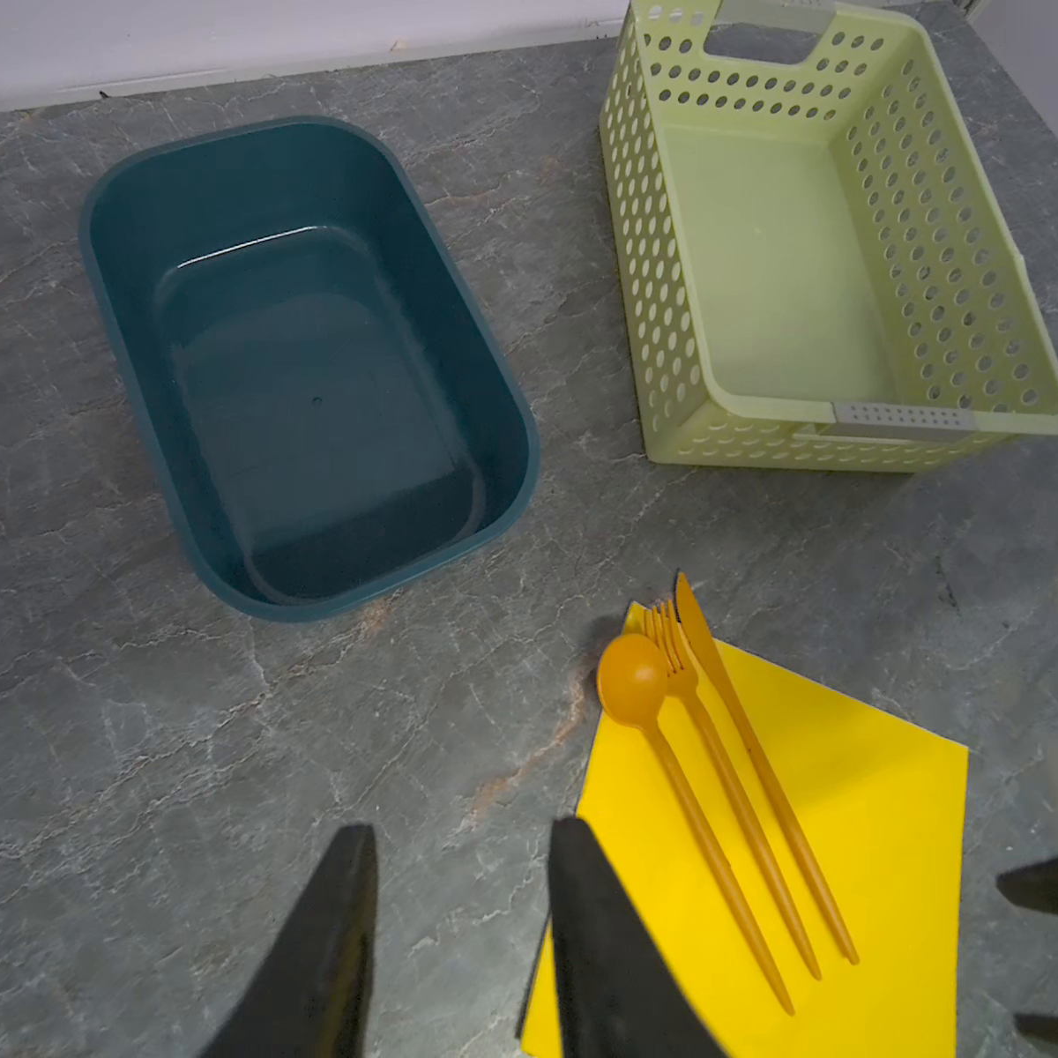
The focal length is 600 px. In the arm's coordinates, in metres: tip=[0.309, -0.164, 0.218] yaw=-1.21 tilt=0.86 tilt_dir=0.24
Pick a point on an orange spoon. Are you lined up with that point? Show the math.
Orange spoon: pixel (632, 677)
Where the gripper would land if lowered straight down: (387, 810)
Gap right in the picture ≈ 0.120 m
Gap up in the picture ≈ 0.056 m
Picture right, in the arm's axes = (cos(yaw), sin(yaw)) = (cos(-1.21), sin(-1.21)) = (0.353, -0.936)
Picture up, in the arm's axes = (-sin(yaw), cos(yaw)) = (0.936, 0.353)
Move = gap right × picture right + gap up × picture up = 0.120 × (0.353, -0.936) + 0.056 × (0.936, 0.353) = (0.095, -0.093) m
Goal = tip + move = (0.309, -0.164) + (0.095, -0.093) = (0.404, -0.257) m
Length of the move = √(0.095² + (-0.093)²) = 0.133 m
Lined up (within 0.02 m)? 0.133 ≥ 0.02, so no
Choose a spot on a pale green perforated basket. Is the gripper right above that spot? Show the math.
Pale green perforated basket: pixel (838, 332)
Where the gripper would land if lowered straight down: (387, 810)
Gap right in the picture ≈ 0.300 m
Gap up in the picture ≈ 0.277 m
Picture right, in the arm's axes = (cos(yaw), sin(yaw)) = (cos(-1.21), sin(-1.21)) = (0.353, -0.936)
Picture up, in the arm's axes = (-sin(yaw), cos(yaw)) = (0.936, 0.353)
Move = gap right × picture right + gap up × picture up = 0.300 × (0.353, -0.936) + 0.277 × (0.936, 0.353) = (0.365, -0.183) m
Goal = tip + move = (0.309, -0.164) + (0.365, -0.183) = (0.674, -0.347) m
Length of the move = √(0.365² + (-0.183)²) = 0.408 m
Lined up (within 0.02 m)? 0.408 ≥ 0.02, so no
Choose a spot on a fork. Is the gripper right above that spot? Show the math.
Fork: pixel (662, 619)
Where the gripper would land if lowered straight down: (387, 810)
Gap right in the picture ≈ 0.146 m
Gap up in the picture ≈ 0.088 m
Picture right, in the arm's axes = (cos(yaw), sin(yaw)) = (cos(-1.21), sin(-1.21)) = (0.353, -0.936)
Picture up, in the arm's axes = (-sin(yaw), cos(yaw)) = (0.936, 0.353)
Move = gap right × picture right + gap up × picture up = 0.146 × (0.353, -0.936) + 0.088 × (0.936, 0.353) = (0.134, -0.106) m
Goal = tip + move = (0.309, -0.164) + (0.134, -0.106) = (0.443, -0.270) m
Length of the move = √(0.134² + (-0.106)²) = 0.171 m
Lined up (within 0.02 m)? 0.171 ≥ 0.02, so no
